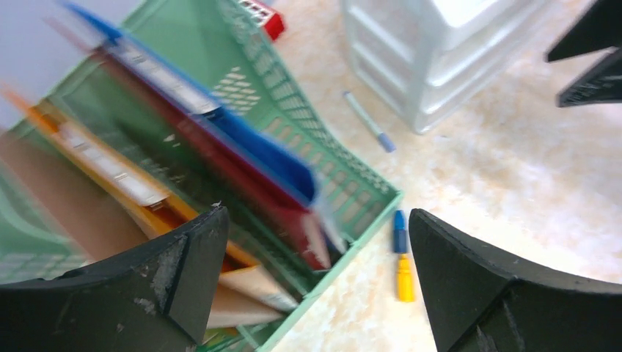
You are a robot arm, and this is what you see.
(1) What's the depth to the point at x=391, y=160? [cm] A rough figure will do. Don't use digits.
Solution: Forty-seven centimetres
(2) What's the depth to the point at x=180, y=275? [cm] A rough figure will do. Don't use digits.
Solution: Ten centimetres
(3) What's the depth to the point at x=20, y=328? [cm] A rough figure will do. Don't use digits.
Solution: Five centimetres
